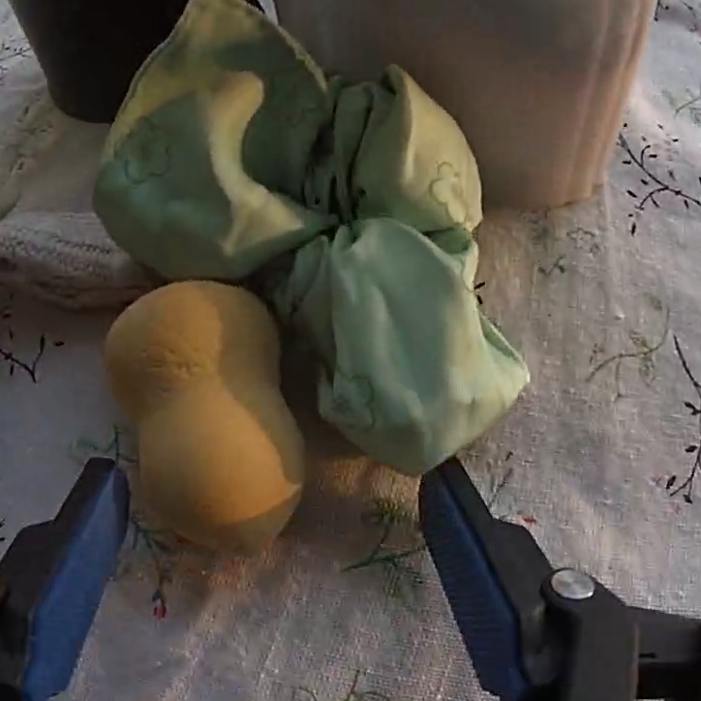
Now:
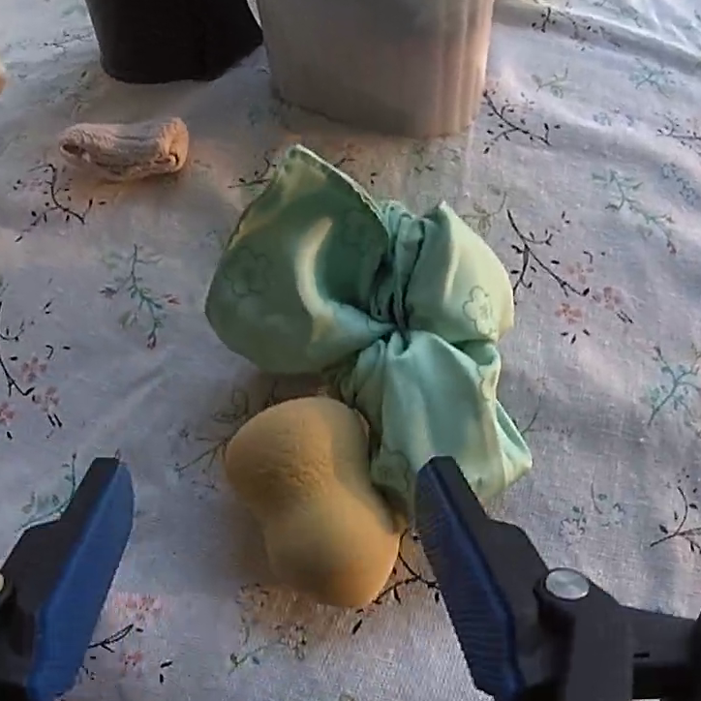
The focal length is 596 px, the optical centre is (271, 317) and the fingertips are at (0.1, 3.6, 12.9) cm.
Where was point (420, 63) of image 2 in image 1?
[553, 99]
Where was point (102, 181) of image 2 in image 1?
[53, 307]
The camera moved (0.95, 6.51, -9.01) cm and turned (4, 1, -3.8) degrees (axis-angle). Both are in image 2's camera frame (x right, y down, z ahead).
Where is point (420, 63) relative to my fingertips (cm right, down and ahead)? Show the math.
Same point in image 1: (553, 99)
Lens distortion: too large to triangulate
Depth ≈ 22.2 cm
Right of the camera ≈ 6.1 cm
Down from the camera ≈ -10.4 cm
From the fingertips = (right, down, depth) - fingertips = (6.1, -10.4, 22.2) - (0.1, 3.6, 12.9) = (6.0, -14.0, 9.3) cm
Between the fingers? no
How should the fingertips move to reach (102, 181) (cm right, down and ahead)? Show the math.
Same point in image 1: (53, 307)
Lens distortion: small
Without the rotation = (53, 307) rotated by (-4, -1, 3.8) degrees = (41, 334)
Disparity in y = 334 - 181 = 153 px
Pixels from centre = 334 - 317 = 17 px
Depth = (focal length × move down - pixels from centre × move ahead) / disparity = (596 × 6.51 - 17 × (-9.01)) / 153 = (3879.96 - (-153.17)) / 153 = 4033.13 / 153 = 26.4 cm
Right of the camera ≈ -7.9 cm
Down from the camera ≈ -6.3 cm
From the fingertips = (right, down, depth) - fingertips = (-7.9, -6.3, 26.4) - (0.1, 3.6, 12.9) = (-8.0, -9.9, 13.5) cm
Between the fingers? no
